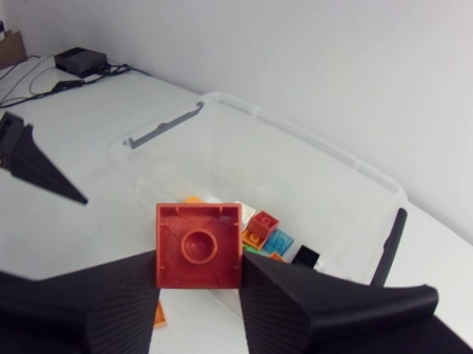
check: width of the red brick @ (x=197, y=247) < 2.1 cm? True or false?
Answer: false
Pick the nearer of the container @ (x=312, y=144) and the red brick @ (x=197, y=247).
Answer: The red brick is in front.
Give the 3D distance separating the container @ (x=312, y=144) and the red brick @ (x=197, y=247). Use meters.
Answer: Roughly 0.244 m.
